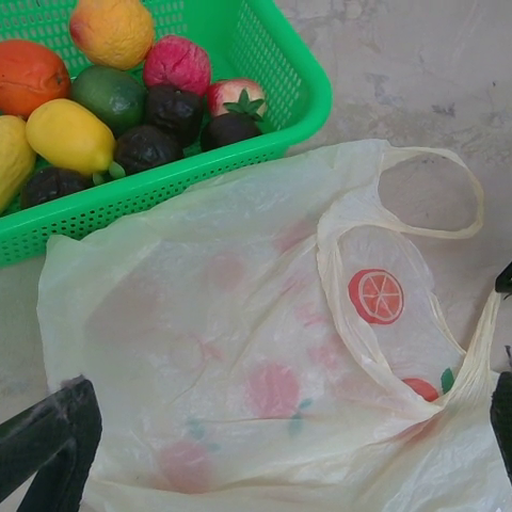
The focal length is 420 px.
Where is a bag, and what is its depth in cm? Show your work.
Location: (253, 324)
Endpoints: (44, 359), (494, 320)
Size in pixels = √((494 − 44)² + (359 − 320)²) = 452 px
Real size ≈ 38.6 cm
Depth = focal length × real size ÷ size in pixels = 420 × 38.6 ÷ 452 = 35.9 cm
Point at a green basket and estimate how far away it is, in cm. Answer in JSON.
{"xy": [248, 37], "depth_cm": 44.1}
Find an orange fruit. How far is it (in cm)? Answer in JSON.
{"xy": [22, 75], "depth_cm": 36.7}
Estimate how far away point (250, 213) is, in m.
0.39
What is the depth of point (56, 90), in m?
0.38
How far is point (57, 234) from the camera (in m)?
0.33
